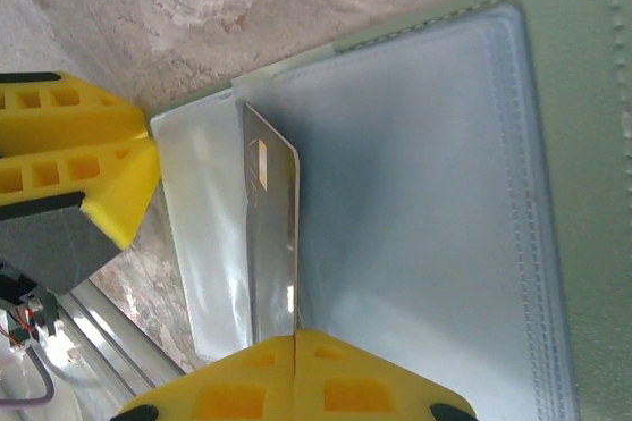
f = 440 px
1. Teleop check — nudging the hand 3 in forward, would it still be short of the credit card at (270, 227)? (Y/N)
N
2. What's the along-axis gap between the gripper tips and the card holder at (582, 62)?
about 1.0 cm
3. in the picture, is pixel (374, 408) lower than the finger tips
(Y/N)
Y
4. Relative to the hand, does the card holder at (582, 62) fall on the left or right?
right
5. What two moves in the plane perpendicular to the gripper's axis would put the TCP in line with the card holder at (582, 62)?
right 5.1 cm and up 5.9 cm
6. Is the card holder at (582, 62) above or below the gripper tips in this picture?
above
